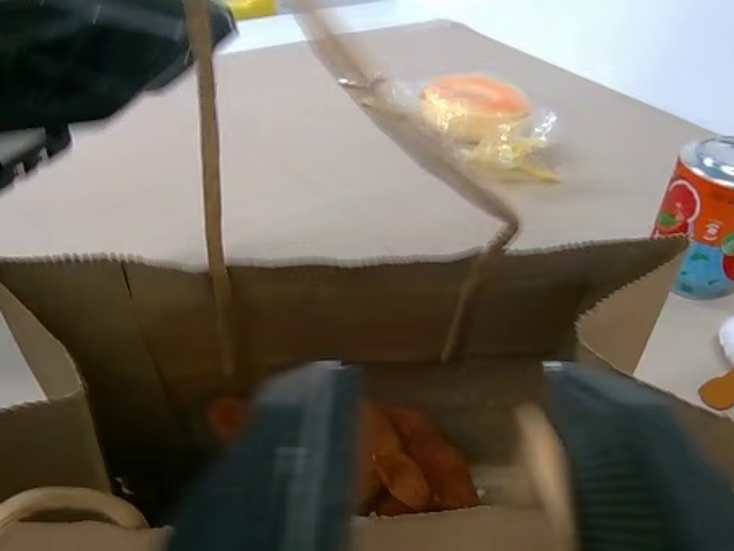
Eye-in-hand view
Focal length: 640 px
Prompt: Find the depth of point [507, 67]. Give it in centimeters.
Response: 77.8 cm

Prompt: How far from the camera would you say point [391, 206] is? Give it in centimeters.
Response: 49.6 cm

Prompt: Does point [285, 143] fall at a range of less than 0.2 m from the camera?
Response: no

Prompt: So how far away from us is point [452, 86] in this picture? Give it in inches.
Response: 23.8 in

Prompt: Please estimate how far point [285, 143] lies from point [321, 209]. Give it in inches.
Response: 4.4 in

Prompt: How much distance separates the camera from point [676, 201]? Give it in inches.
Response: 15.9 in

